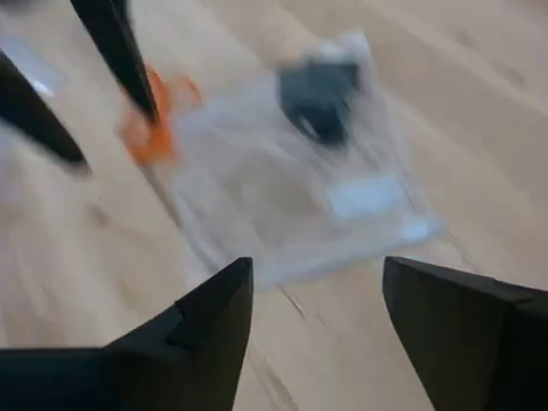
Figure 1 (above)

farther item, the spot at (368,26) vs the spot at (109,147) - the spot at (109,147)
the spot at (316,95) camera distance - 25.3 centimeters
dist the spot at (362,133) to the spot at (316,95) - 4.1 centimeters
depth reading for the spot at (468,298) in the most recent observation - 6.8 centimeters
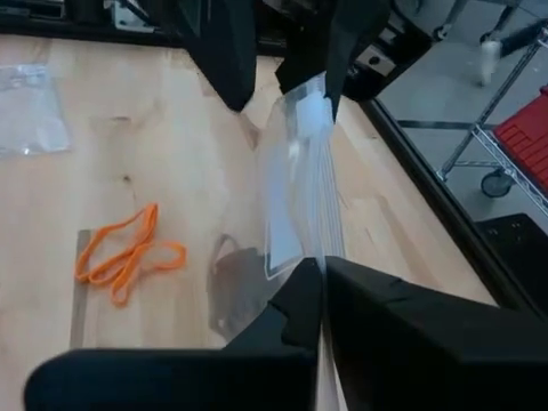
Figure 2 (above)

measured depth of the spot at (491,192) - 169.1 centimeters
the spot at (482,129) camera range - 132.8 centimeters
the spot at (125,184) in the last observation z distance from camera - 34.8 centimeters
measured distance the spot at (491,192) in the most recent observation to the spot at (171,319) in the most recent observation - 179.5 centimeters
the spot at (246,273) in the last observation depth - 30.9 centimeters
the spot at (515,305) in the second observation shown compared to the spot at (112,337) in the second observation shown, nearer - the spot at (112,337) in the second observation shown
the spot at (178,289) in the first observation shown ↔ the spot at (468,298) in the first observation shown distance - 22.3 centimeters
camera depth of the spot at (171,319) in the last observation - 27.0 centimeters
